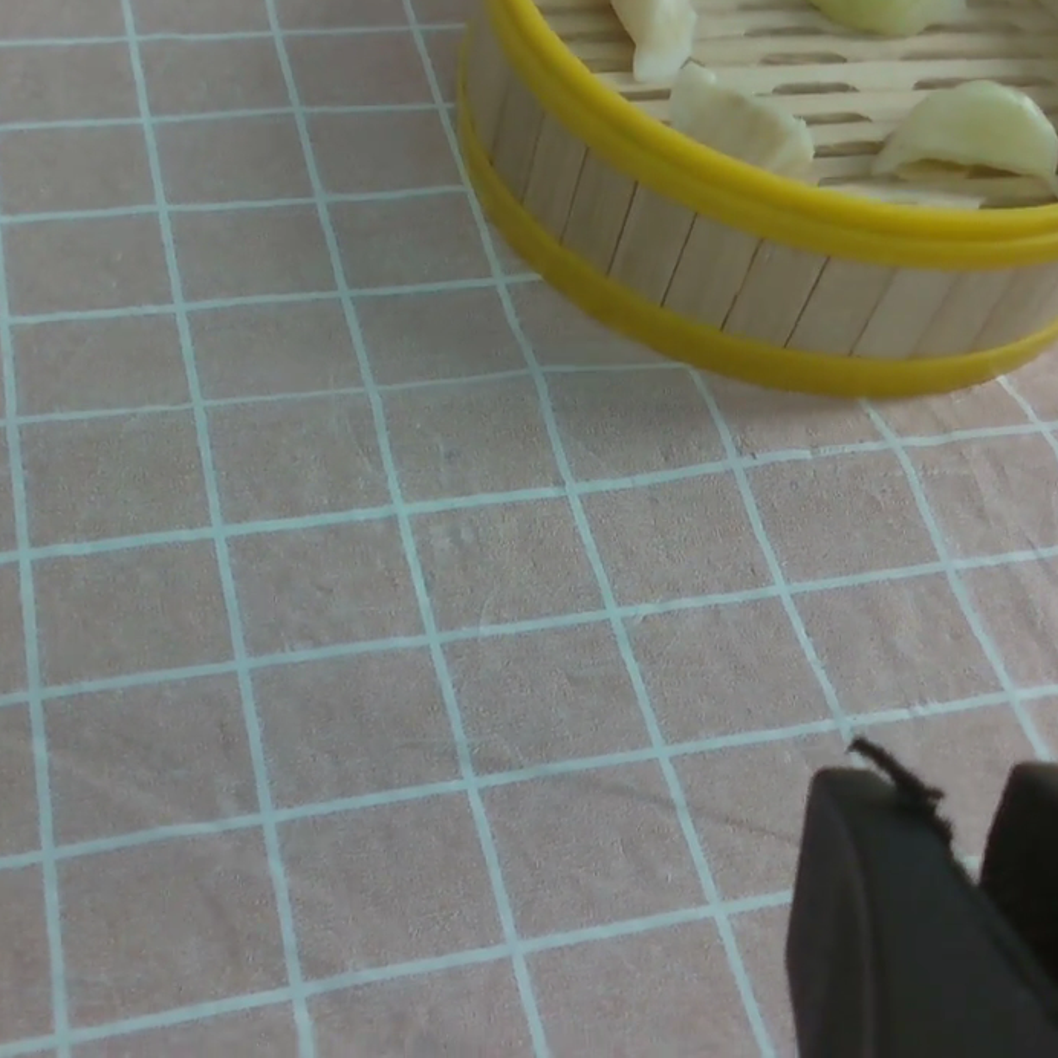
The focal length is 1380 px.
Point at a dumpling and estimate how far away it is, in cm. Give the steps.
Pixel: (971, 120)
Edges: (966, 167), (971, 82)
Size in the image = √((971 − 966)² + (167 − 82)²) = 85 px
Real size ≈ 2.7 cm
Depth = focal length × real size / size in the image = 1380 × 2.7 / 85 = 43.8 cm
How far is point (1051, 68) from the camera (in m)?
0.47
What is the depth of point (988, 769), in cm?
35.5
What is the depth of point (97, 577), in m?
0.35
